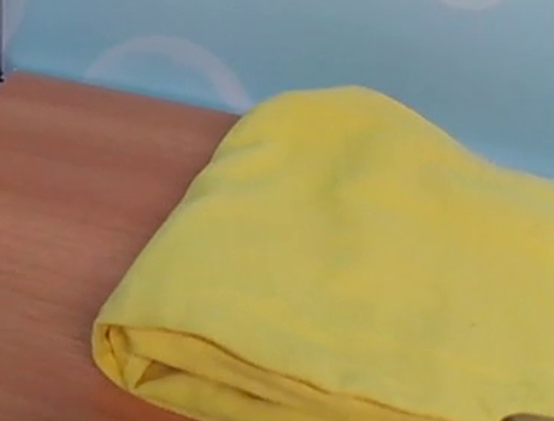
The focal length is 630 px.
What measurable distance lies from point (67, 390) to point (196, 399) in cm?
5.5

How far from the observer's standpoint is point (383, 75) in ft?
1.639

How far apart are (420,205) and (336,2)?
21.2 centimetres

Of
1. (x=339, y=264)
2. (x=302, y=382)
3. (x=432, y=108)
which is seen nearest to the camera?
(x=302, y=382)

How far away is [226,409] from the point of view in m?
0.247

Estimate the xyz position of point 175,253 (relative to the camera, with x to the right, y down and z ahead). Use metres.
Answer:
(-0.045, 0.019, 0.277)

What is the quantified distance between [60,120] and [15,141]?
4.3 cm

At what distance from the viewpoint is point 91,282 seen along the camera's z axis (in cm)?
30.6

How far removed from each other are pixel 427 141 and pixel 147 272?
194 mm

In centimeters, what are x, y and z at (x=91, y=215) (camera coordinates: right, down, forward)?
(-10.6, 0.4, 35.1)

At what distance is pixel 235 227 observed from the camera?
0.302 metres

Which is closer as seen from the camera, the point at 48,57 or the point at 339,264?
the point at 339,264

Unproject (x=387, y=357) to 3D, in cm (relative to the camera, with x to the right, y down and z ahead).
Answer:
(4.6, 6.0, 25.1)

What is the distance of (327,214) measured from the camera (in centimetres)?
32.4

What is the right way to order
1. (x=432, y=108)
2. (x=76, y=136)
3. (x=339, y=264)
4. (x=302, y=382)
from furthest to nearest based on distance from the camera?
(x=432, y=108) > (x=76, y=136) > (x=339, y=264) > (x=302, y=382)

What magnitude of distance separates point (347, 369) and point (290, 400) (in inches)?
0.99

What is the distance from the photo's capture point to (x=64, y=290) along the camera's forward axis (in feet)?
0.980

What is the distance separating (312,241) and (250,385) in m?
0.092

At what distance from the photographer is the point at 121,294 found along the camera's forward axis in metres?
0.257

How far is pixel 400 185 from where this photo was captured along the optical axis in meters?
0.343

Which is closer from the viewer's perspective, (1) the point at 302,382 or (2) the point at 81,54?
(1) the point at 302,382

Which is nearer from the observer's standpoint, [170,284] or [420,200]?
[170,284]

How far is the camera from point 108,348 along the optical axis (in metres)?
0.257
